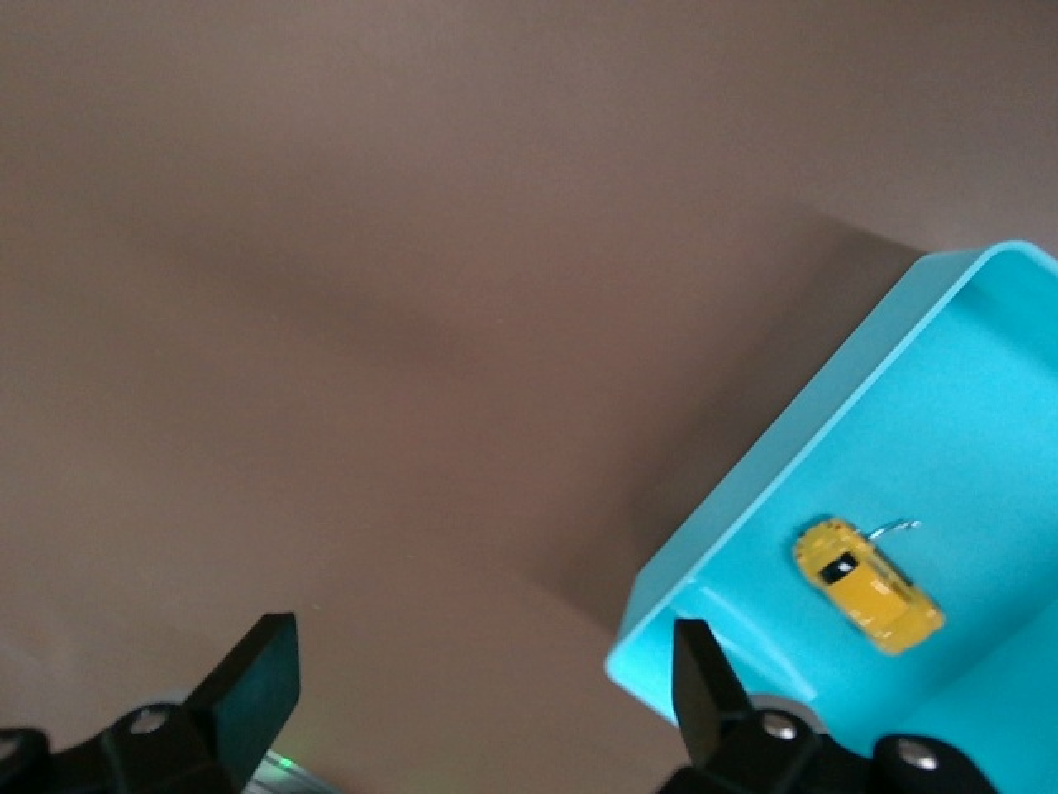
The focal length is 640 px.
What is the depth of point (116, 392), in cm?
54.3
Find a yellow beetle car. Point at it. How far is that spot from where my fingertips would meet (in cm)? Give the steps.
Where the fingertips would meet: pixel (490, 632), depth ≈ 16.4 cm
Yellow beetle car: pixel (838, 561), depth ≈ 41.6 cm
Forward = object depth - fingertip depth = 41.6 - 16.4 = 25.2 cm
Right of the fingertips ≈ 21.1 cm
Down from the fingertips ≈ 4.6 cm
Straight-line distance = sqrt(forward^2 + right^2 + down^2) = sqrt(25.2^2 + 21.1^2 + 4.6^2) = 33.2 cm
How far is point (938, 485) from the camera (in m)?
0.42
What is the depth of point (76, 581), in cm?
62.0
